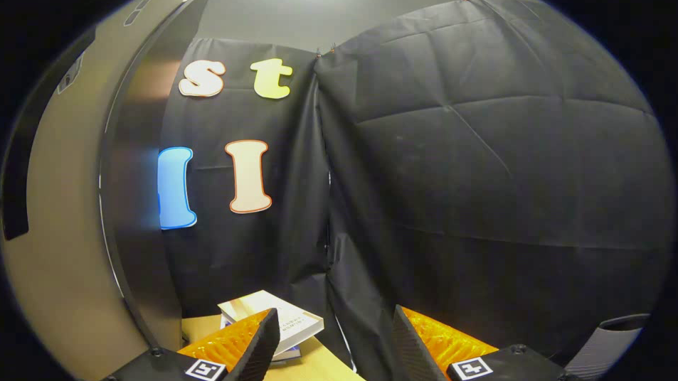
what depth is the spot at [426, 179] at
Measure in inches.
Somewhere near 21.3 in.
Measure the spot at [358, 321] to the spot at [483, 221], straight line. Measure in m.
I'd say 0.629 m.
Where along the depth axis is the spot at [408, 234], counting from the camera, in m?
The spot at [408, 234] sits about 0.597 m away.
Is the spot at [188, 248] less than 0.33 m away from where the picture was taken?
No.
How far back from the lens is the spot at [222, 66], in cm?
That's 69.1 cm.
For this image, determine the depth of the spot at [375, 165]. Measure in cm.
Approximately 67.4 cm.
